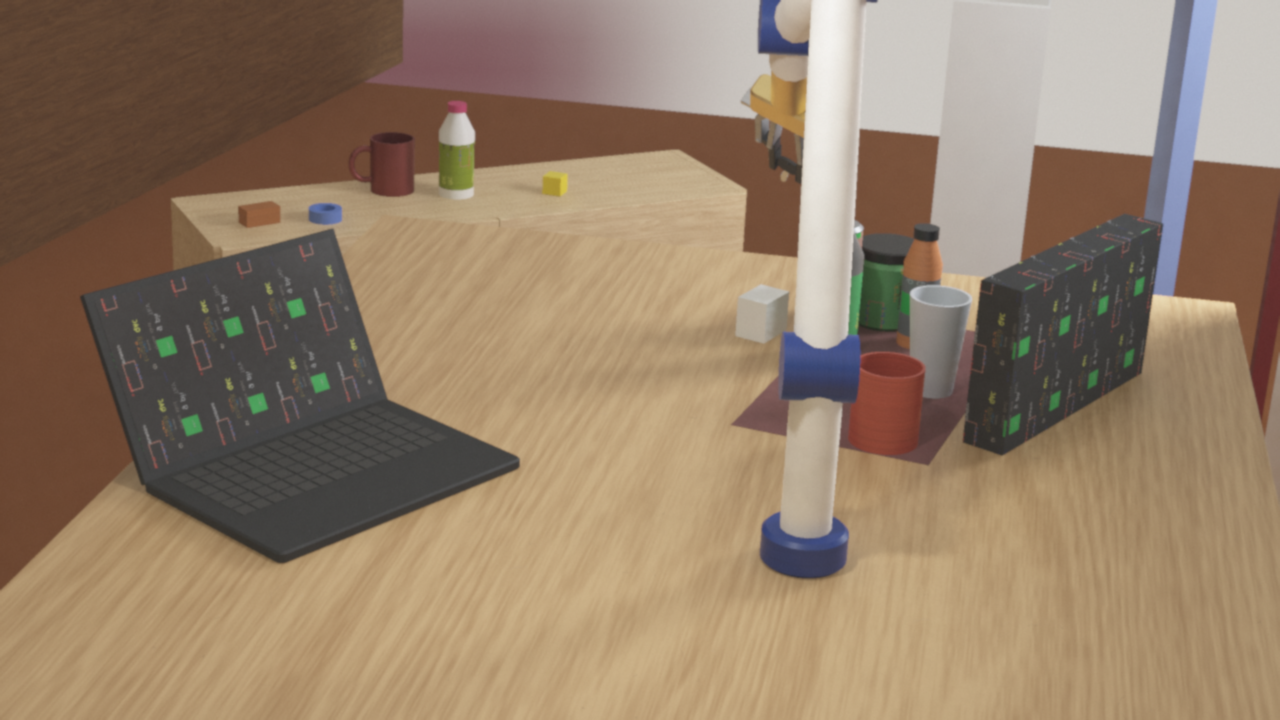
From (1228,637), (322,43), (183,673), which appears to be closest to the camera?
(183,673)

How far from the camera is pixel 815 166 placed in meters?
1.827

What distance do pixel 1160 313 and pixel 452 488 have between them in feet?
3.414

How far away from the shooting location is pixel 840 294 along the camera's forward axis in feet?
6.031

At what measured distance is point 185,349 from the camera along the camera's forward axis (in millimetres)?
2056

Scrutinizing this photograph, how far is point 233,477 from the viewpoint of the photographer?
2017 millimetres

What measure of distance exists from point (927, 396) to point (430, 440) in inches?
22.57

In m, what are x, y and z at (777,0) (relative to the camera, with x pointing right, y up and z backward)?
(0.136, 0.354, -2.037)

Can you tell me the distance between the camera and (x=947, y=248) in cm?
401.4

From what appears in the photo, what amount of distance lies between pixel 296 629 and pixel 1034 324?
844 millimetres

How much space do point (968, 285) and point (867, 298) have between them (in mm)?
240

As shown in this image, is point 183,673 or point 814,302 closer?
point 183,673

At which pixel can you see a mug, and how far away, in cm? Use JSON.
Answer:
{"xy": [887, 404], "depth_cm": 214.6}

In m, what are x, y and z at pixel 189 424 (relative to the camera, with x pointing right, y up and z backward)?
(-0.446, -0.064, -2.045)

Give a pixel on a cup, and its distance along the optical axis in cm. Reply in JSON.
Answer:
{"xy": [938, 334], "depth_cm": 228.0}

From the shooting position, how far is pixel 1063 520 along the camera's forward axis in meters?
2.042

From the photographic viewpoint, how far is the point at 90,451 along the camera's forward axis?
4.263 metres

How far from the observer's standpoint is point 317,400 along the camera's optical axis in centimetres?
215.5

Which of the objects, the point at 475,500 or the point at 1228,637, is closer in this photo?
the point at 1228,637
